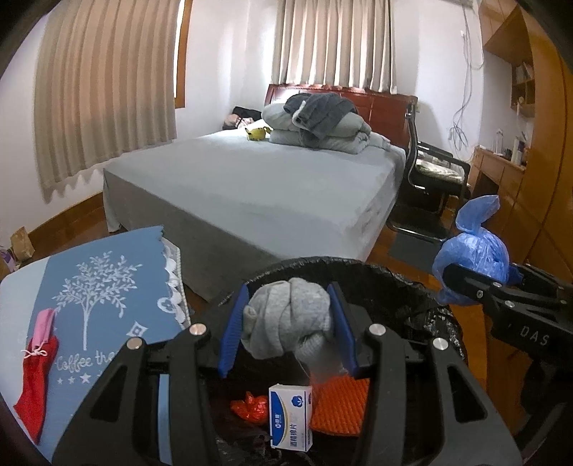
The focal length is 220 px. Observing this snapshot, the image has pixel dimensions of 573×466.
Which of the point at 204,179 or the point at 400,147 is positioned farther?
the point at 400,147

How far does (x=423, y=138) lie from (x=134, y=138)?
285.5cm

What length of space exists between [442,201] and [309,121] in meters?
1.353

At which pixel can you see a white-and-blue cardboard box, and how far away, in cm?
[291, 416], 21.8 cm

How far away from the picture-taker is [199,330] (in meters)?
0.072

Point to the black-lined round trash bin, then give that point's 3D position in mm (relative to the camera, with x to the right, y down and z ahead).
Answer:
[412, 283], at (180, 70, 279)

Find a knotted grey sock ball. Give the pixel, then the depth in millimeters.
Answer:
(287, 315), 96 millimeters

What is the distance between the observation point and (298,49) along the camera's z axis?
1889 mm

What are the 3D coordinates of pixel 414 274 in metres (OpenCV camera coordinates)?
(0.697, 0.212, 1.068)

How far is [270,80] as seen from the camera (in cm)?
226.8

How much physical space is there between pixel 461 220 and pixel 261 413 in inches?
13.05

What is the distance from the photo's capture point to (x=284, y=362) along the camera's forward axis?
0.288 meters

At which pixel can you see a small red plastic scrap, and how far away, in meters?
(249, 410), 0.229 meters

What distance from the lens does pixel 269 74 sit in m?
2.298

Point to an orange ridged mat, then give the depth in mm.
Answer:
(338, 409), 225 mm

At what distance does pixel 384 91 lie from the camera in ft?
5.661

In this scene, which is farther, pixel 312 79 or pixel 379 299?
pixel 312 79

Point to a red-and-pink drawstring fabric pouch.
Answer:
[36, 373]

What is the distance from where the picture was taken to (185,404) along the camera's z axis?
40 millimetres

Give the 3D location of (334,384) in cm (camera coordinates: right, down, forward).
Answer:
(6.6, 21.4, 25.9)

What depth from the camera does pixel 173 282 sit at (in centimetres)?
31.7

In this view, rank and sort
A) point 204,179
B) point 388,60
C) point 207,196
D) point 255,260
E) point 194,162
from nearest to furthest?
point 255,260
point 207,196
point 204,179
point 194,162
point 388,60

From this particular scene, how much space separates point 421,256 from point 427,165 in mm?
642
